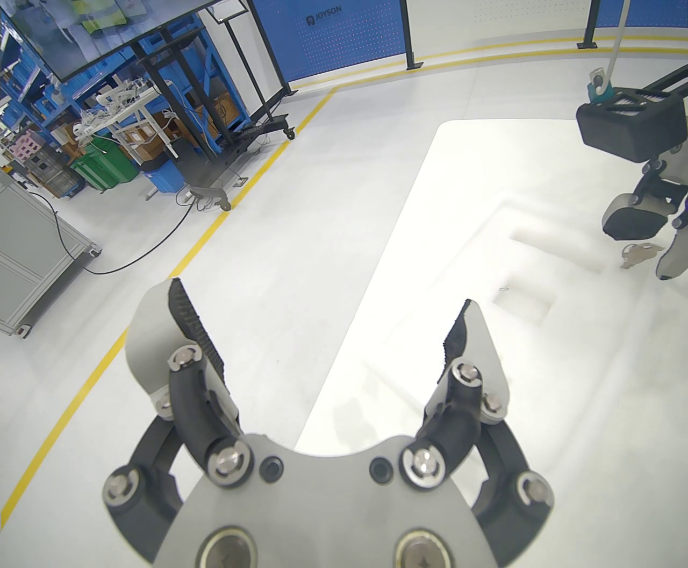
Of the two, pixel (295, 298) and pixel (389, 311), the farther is pixel (295, 298).
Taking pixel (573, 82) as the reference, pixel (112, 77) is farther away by 0.80 m.
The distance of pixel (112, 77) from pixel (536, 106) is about 3.71 m.
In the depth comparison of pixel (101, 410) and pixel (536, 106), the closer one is pixel (101, 410).
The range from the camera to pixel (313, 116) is 2.49 m.
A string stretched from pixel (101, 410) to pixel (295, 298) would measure 1.08 m.
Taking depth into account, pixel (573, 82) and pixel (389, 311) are 2.44 m apart.
